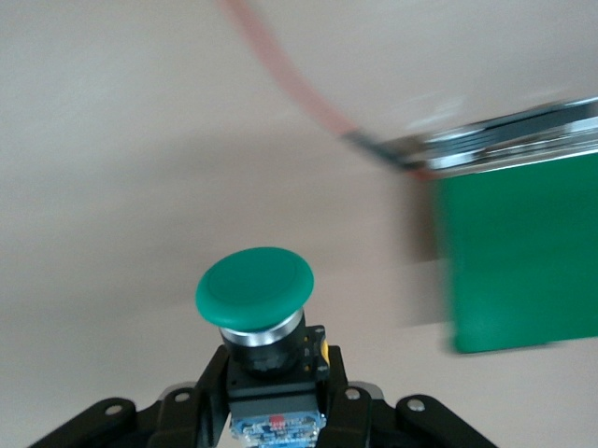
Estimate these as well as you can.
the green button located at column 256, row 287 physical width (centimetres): 4
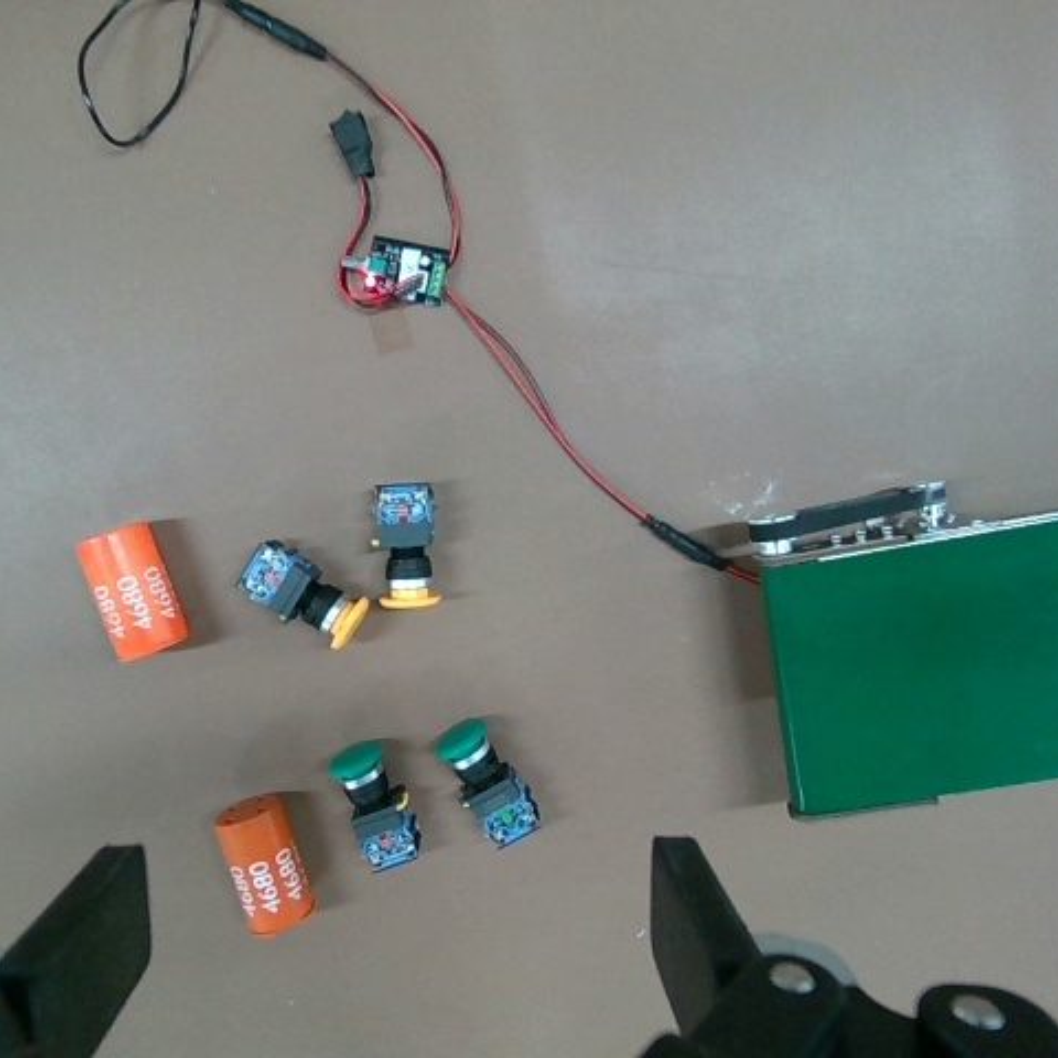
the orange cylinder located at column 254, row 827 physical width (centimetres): 4
